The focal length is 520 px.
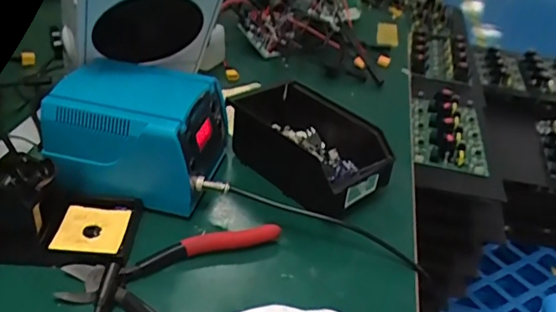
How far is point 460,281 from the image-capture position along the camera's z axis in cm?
113.3

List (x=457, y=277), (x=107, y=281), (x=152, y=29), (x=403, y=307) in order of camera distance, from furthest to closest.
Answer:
(x=457, y=277) → (x=152, y=29) → (x=403, y=307) → (x=107, y=281)

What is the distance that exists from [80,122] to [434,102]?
1001 mm

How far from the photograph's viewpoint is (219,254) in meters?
0.449

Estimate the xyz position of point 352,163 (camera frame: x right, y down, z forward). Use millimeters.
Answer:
(82, 8, 570)

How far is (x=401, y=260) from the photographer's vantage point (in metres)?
0.464

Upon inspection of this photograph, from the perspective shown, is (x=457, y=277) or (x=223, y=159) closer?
(x=223, y=159)

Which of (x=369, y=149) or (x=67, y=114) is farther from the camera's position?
(x=369, y=149)

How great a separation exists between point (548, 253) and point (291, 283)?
143.9cm

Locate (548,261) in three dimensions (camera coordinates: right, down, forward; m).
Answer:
(0.817, 0.318, 1.567)

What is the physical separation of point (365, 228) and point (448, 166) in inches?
25.25

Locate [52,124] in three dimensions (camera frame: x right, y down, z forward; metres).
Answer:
(-0.203, -0.028, 0.468)

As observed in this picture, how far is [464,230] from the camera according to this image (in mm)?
1034

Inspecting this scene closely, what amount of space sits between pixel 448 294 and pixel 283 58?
2.264 ft

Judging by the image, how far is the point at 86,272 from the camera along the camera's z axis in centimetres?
41.4

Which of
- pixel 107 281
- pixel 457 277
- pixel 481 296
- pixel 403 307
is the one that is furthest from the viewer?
pixel 481 296

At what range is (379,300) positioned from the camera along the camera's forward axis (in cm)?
46.2

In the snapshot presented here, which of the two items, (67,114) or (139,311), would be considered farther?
(67,114)

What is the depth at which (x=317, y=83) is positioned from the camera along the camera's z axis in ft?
2.830

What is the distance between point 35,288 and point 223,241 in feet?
0.498

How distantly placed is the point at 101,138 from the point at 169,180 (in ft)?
0.230

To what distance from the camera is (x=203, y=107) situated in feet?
1.679

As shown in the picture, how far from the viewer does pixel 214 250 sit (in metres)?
0.451
